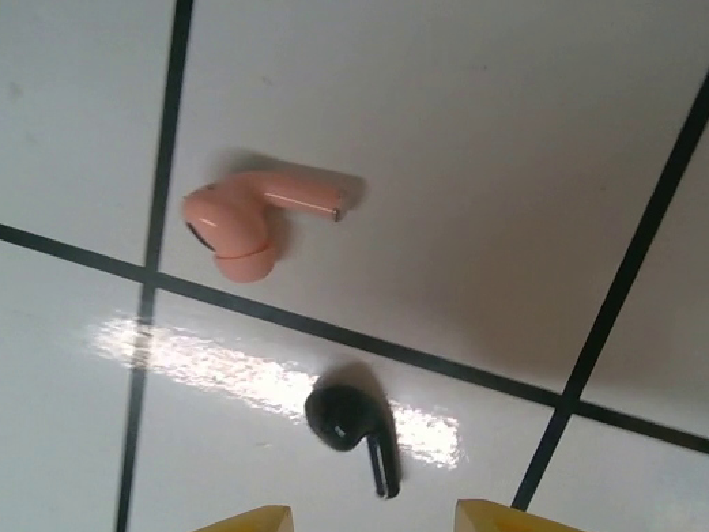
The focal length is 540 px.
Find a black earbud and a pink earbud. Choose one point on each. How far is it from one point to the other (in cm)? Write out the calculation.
Black earbud: pixel (355, 426), depth ≈ 12.1 cm
Pink earbud: pixel (253, 225), depth ≈ 10.7 cm
Gap across the image ≈ 4.7 cm
Depth gap = 12.1 − 10.7 = 1.4 cm
Distance = √(gap across the image² + depth gap²) = √(4.7² + 1.4²) = 4.9 cm
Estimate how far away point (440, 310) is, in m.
0.12
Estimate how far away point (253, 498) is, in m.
0.14
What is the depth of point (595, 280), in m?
0.11
